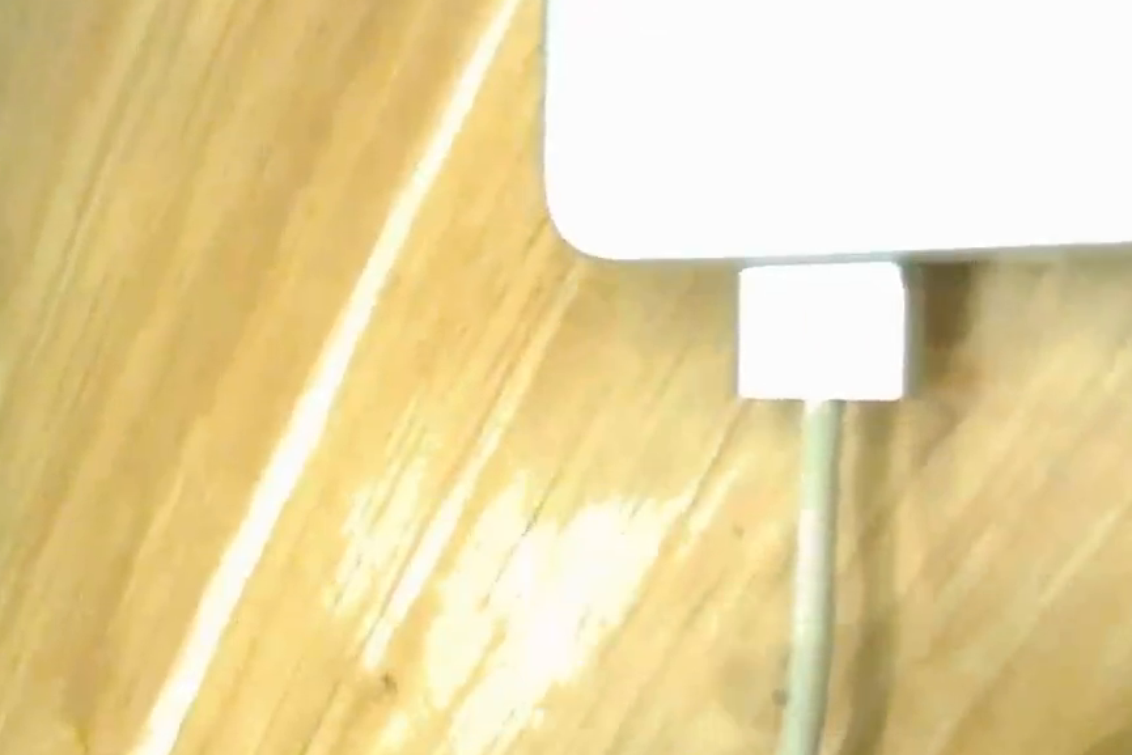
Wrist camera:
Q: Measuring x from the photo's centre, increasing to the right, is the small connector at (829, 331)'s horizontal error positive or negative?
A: positive
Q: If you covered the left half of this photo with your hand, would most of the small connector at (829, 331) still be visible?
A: yes
